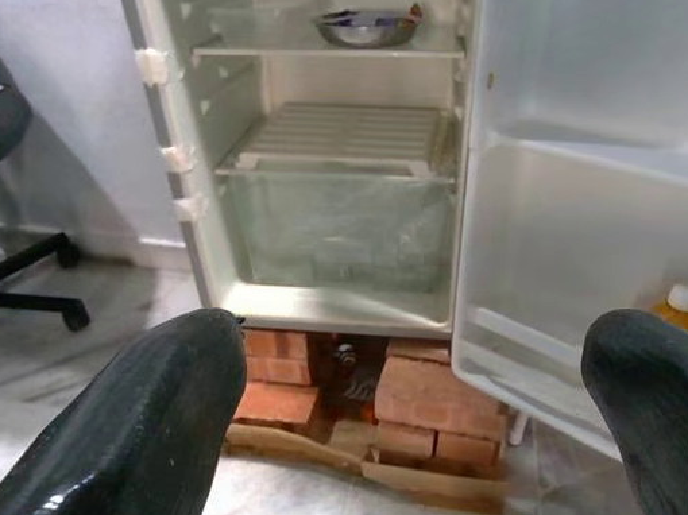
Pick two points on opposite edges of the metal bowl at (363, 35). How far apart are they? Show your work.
Physical size ≈ 12.4 cm
Edges: (321, 35), (413, 35)
Size in the image = 413 − 321 = 92 px
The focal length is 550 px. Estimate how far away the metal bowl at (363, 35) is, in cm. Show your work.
Distance = focal length × physical size / size in the image = 550 × 12.4 / 92 = 74.1 cm
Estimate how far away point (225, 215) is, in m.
0.90
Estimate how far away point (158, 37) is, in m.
0.68
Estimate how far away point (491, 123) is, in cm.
54.8
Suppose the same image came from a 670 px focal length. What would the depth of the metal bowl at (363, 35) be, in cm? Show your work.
Distance = focal length × physical size / size in the image = 670 × 12.4 / 92 = 90.3 cm
